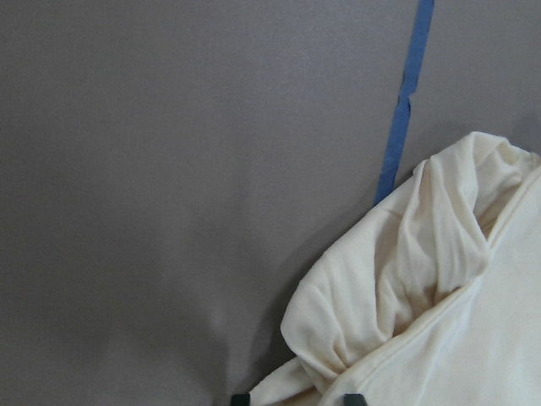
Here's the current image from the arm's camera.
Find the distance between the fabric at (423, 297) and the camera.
175 millimeters, roughly.
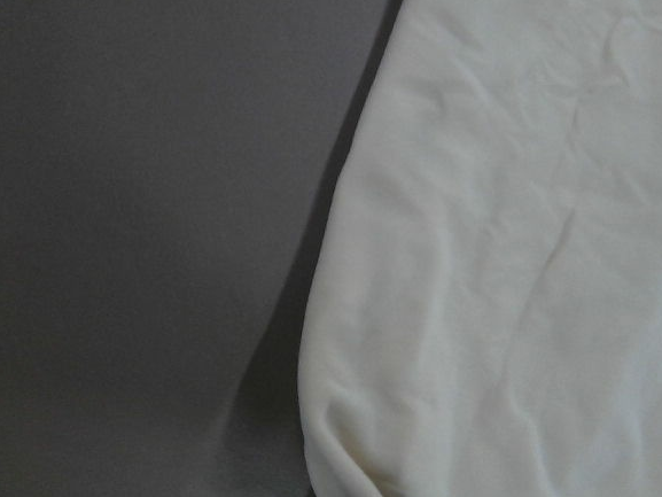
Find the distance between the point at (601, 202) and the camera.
201 millimeters, roughly.
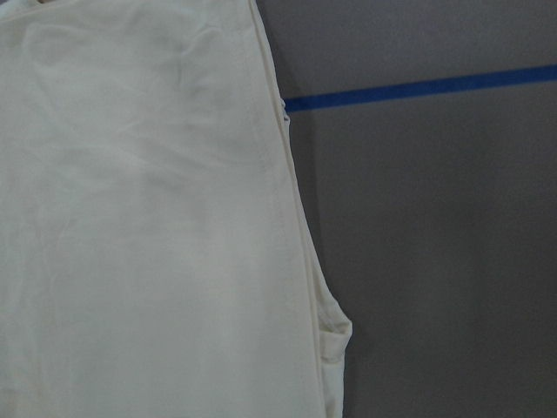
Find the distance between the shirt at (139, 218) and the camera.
313 millimeters, roughly.
